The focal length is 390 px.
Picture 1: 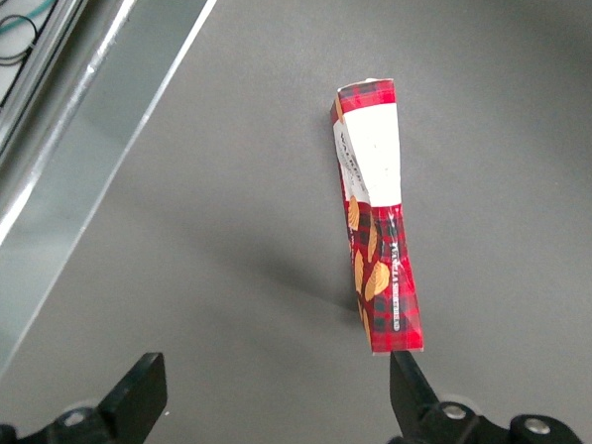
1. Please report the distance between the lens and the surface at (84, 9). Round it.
1.14 m.
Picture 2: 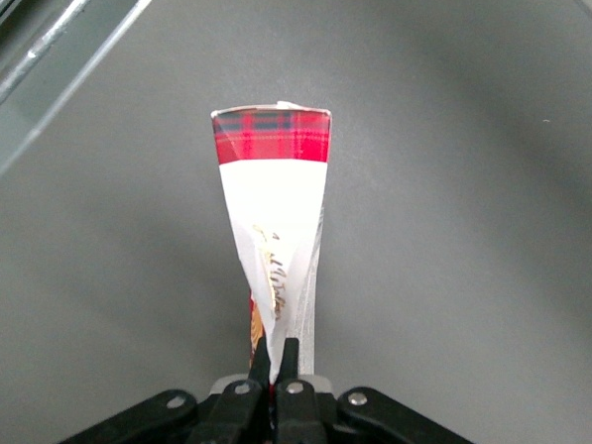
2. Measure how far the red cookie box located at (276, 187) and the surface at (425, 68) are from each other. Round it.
0.26 m.
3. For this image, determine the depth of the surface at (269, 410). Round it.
0.12 m.
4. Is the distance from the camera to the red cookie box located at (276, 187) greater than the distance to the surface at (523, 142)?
Nope.
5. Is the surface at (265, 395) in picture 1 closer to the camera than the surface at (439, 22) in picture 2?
Nope.
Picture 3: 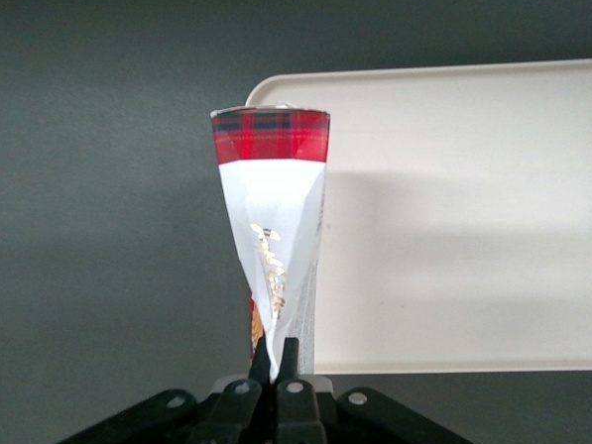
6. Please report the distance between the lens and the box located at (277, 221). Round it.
0.14 m.
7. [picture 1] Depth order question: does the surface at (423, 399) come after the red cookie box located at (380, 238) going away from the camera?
Nope.
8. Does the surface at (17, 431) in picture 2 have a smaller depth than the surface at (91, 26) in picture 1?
Yep.
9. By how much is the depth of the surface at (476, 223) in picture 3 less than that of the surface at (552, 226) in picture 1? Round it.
0.05 m.
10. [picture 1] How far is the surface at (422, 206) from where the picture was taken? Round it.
0.39 m.
